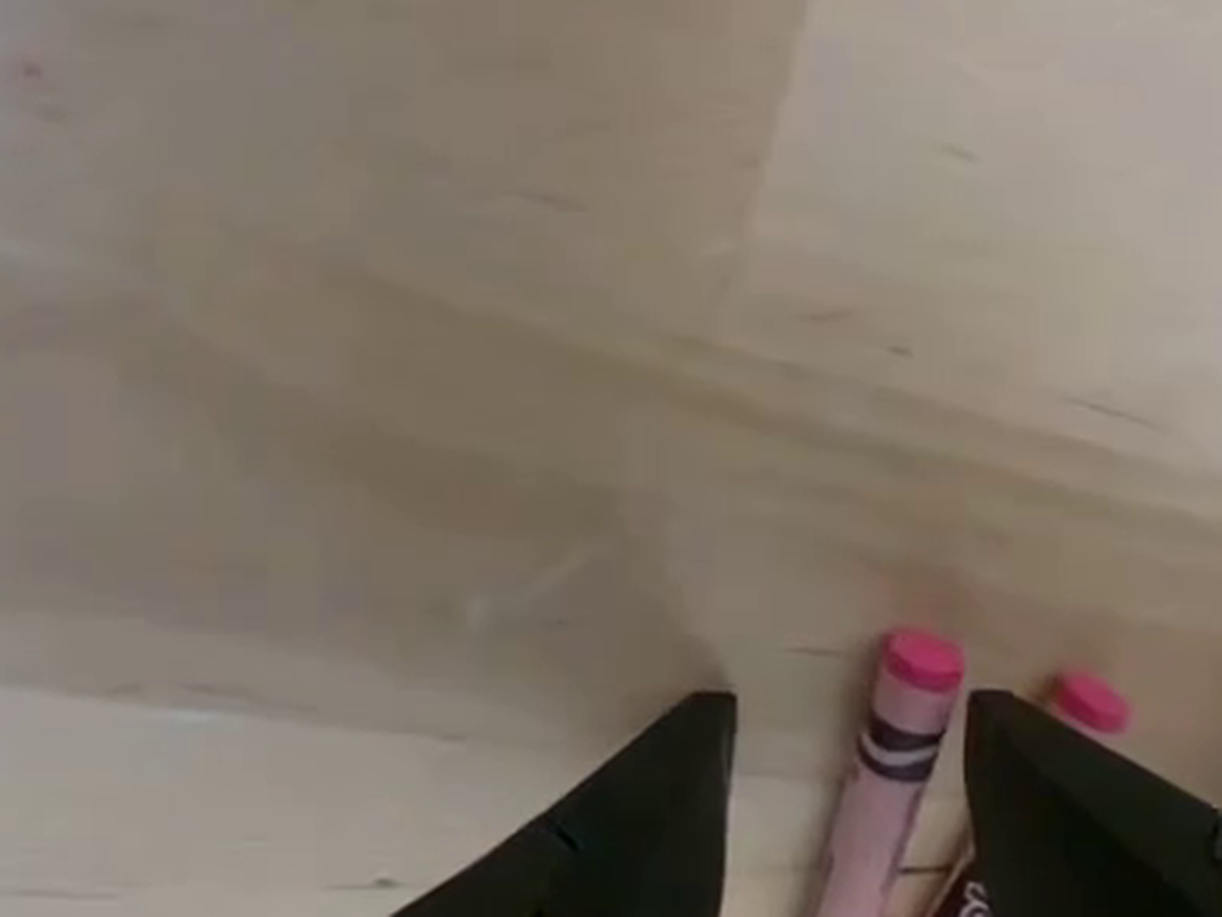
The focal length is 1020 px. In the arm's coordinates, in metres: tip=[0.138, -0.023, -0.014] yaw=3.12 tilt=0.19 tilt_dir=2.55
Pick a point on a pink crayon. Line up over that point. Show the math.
Pink crayon: at (865, 843)
Spot straight below the gripper: (856, 726)
Error right in the image ≈ 0.001 m
Error up in the image ≈ -0.015 m
Image right, in the arm's axes = (cos(yaw), sin(yaw)) = (cos(3.12), sin(3.12)) = (-1.000, 0.022)
Image up, in the arm's axes = (-sin(yaw), cos(yaw)) = (-0.022, -1.000)
Move = error right × image right + error up × image up = 0.001 × (-1.000, 0.022) + (-0.015) × (-0.022, -1.000) = (-0.001, 0.015) m
Goal = tip + move = (0.138, -0.023) + (-0.001, 0.015) = (0.137, -0.008) m
Length of the move = √((-0.001)² + 0.015²) = 0.015 m
Already lined up (within 0.02 m)? 0.015 < 0.02, so yes
